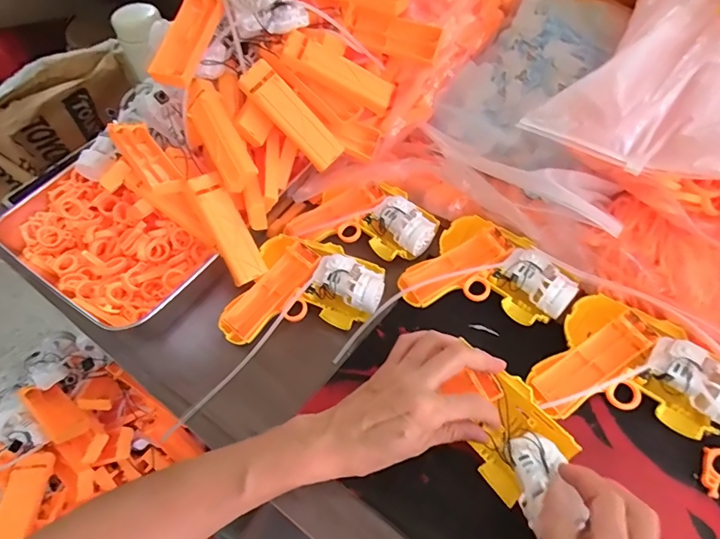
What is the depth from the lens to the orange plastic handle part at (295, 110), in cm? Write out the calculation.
Edges: (247, 70), (333, 161)
Actual size parallel to the image plane ~ 11.7 cm
Size in the image = sqrt((333 - 247)**2 + (161 - 70)**2) = 125 px
Focal length ~ 430 px
Distance = focal length * actual size / size in the image = 430 * 11.7 / 125 = 40.2 cm
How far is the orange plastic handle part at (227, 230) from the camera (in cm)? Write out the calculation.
Edges: (200, 175), (254, 280)
Actual size parallel to the image plane ~ 11.2 cm
Size in the image = sqrt((254 - 200)**2 + (280 - 175)**2) = 118 px
Distance = focal length * actual size / size in the image = 430 * 11.2 / 118 = 40.8 cm
